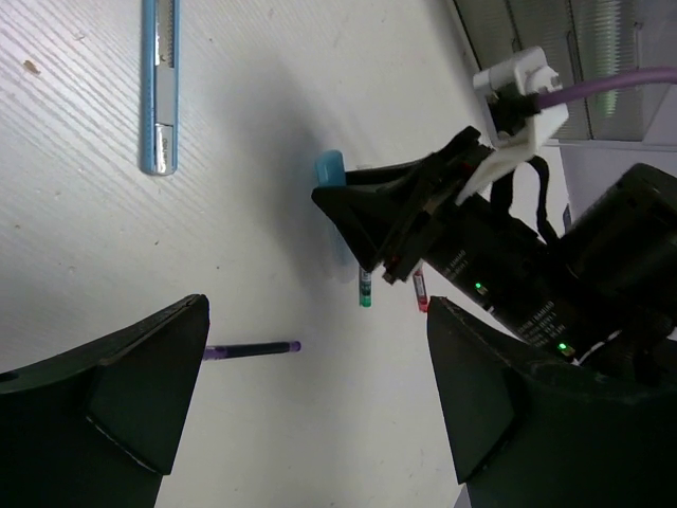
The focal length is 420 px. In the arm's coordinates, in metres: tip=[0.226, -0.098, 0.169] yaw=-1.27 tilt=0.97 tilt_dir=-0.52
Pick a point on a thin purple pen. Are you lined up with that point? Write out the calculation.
Thin purple pen: at (248, 347)
Where the gripper would land if it went straight down: (136, 235)
Offset right in the image ≈ 0.074 m
Offset up in the image ≈ -0.103 m
Image right, in the arm's axes = (cos(yaw), sin(yaw)) = (cos(-1.27), sin(-1.27)) = (0.296, -0.955)
Image up, in the arm's axes = (-sin(yaw), cos(yaw)) = (0.955, 0.296)
Move = offset right × image right + offset up × image up = 0.074 × (0.296, -0.955) + (-0.103) × (0.955, 0.296) = (-0.076, -0.101) m
New position = tip + move = (0.226, -0.098) + (-0.076, -0.101) = (0.150, -0.199) m
Distance to move = √((-0.076)² + (-0.101)²) = 0.126 m
Lined up (within 0.02 m)? 0.126 ≥ 0.02, so no
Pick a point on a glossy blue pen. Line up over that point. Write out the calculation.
Glossy blue pen: at (330, 168)
Where the gripper would land if it went straight down: (136, 235)
Offset right in the image ≈ 0.137 m
Offset up in the image ≈ 0.034 m
Image right, in the arm's axes = (cos(yaw), sin(yaw)) = (cos(-1.27), sin(-1.27)) = (0.296, -0.955)
Image up, in the arm's axes = (-sin(yaw), cos(yaw)) = (0.955, 0.296)
Move = offset right × image right + offset up × image up = 0.137 × (0.296, -0.955) + 0.034 × (0.955, 0.296) = (0.073, -0.121) m
New position = tip + move = (0.226, -0.098) + (0.073, -0.121) = (0.299, -0.219) m
Distance to move = √(0.073² + (-0.121)²) = 0.141 m
Lined up to begin with (within 0.02 m)? 0.141 ≥ 0.02, so no
